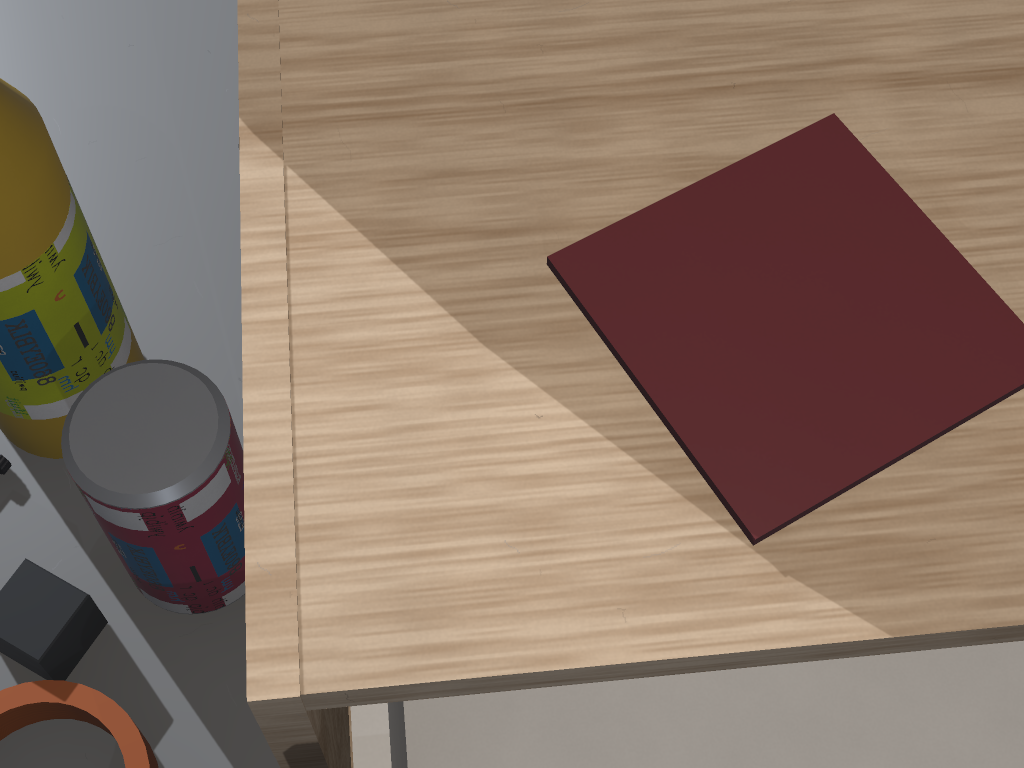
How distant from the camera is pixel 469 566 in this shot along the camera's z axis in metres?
0.302

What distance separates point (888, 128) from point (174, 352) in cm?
46.2

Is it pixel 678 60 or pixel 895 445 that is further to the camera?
pixel 678 60

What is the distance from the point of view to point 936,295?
13.02 inches

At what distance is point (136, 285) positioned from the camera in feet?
2.487

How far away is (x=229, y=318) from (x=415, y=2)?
15.51 inches

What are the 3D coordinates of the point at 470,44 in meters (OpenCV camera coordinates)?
(-0.010, -0.085, 0.371)

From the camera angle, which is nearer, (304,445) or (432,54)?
(304,445)

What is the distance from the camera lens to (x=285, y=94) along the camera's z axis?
363 mm

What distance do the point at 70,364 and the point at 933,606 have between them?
1.473 ft

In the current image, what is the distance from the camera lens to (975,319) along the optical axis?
328mm

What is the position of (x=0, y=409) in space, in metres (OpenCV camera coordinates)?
(-0.232, 0.012, 0.673)

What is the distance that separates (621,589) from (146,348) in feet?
1.602

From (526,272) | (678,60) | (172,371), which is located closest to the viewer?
(526,272)

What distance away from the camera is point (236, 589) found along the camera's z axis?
2.169 ft

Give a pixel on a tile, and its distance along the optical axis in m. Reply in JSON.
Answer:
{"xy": [795, 323], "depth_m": 0.327}

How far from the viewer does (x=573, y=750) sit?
1.301ft

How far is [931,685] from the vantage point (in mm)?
405
